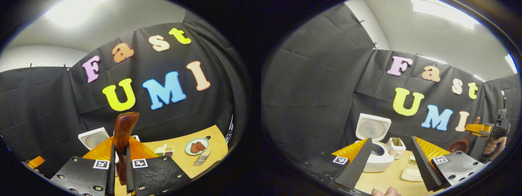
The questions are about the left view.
Give the depth of the wooden spoon @ (122, 136) relative to the camera. A rough figure will do. Spell it out.
Answer:
Ninety-three millimetres.
How much distance separates the camera from point (142, 156)? A rough figure will do. Spell it out.
Answer:
Seventy-five millimetres.
For this image, is point (61, 109) less than 700 millimetres away from the camera? (Y/N)
Answer:
N.
